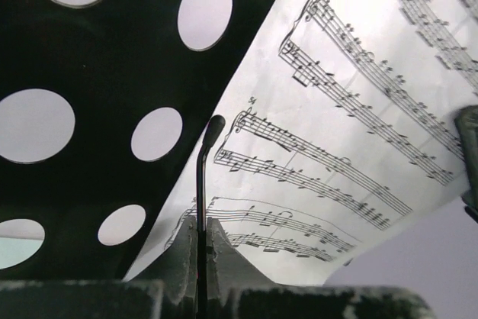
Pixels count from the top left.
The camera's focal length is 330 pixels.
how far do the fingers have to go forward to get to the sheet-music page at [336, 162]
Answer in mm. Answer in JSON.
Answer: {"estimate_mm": 51}
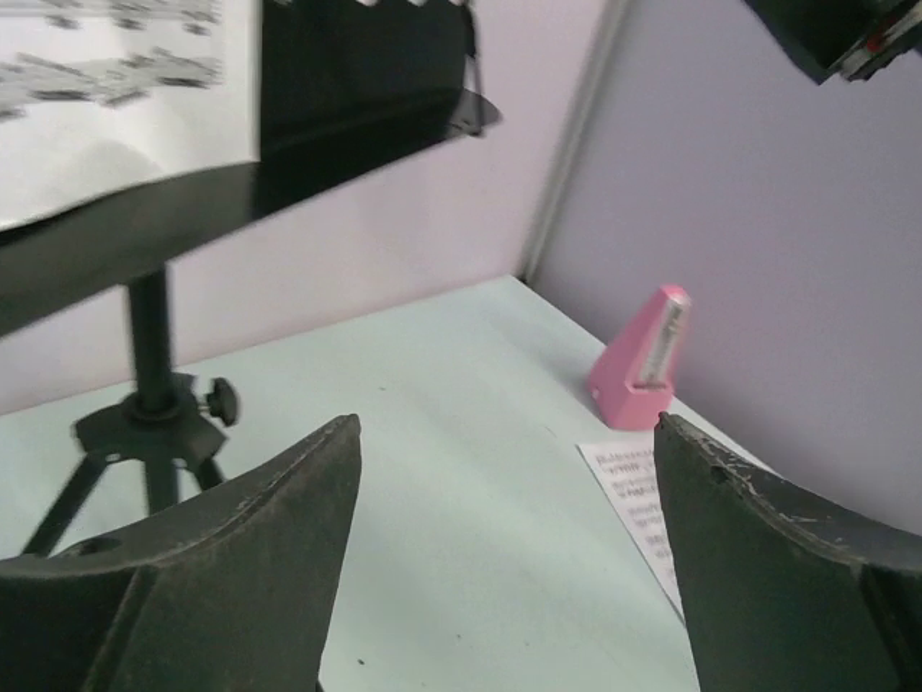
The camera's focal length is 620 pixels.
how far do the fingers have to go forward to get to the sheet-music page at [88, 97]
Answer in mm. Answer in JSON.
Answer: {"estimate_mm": 63}
